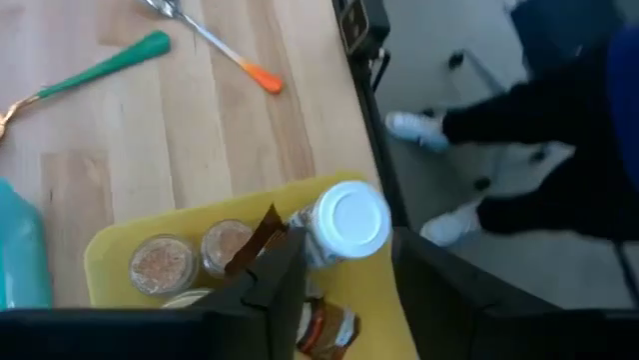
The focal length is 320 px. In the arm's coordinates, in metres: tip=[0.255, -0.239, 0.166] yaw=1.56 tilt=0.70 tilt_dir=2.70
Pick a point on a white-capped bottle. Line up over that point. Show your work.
White-capped bottle: pixel (343, 224)
Spot straight below the gripper: (265, 261)
Offset right in the image ≈ 0.026 m
Offset up in the image ≈ 0.016 m
Image right, in the arm's axes = (cos(yaw), sin(yaw)) = (cos(1.56), sin(1.56)) = (0.011, 1.000)
Image up, in the arm's axes = (-sin(yaw), cos(yaw)) = (-1.000, 0.011)
Move = offset right * image right + offset up * image up = 0.026 * (0.011, 1.000) + 0.016 * (-1.000, 0.011) = (-0.016, 0.026) m
Target = tip + move = (0.255, -0.239) + (-0.016, 0.026) = (0.239, -0.213) m
Distance to move = sqrt((-0.016)^2 + 0.026^2) = 0.031 m
Already lined up (within 0.02 m)? 0.031 >= 0.02, so no
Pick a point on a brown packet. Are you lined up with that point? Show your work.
Brown packet: pixel (262, 232)
Spot straight below the gripper: (265, 261)
Offset right in the image ≈ -0.012 m
Offset up in the image ≈ 0.017 m
Image right, in the arm's axes = (cos(yaw), sin(yaw)) = (cos(1.56), sin(1.56)) = (0.011, 1.000)
Image up, in the arm's axes = (-sin(yaw), cos(yaw)) = (-1.000, 0.011)
Move = offset right * image right + offset up * image up = -0.012 * (0.011, 1.000) + 0.017 * (-1.000, 0.011) = (-0.017, -0.012) m
Target = tip + move = (0.255, -0.239) + (-0.017, -0.012) = (0.238, -0.251) m
Distance to move = sqrt((-0.017)^2 + (-0.012)^2) = 0.021 m
Lined up (within 0.02 m)? 0.021 >= 0.02, so no
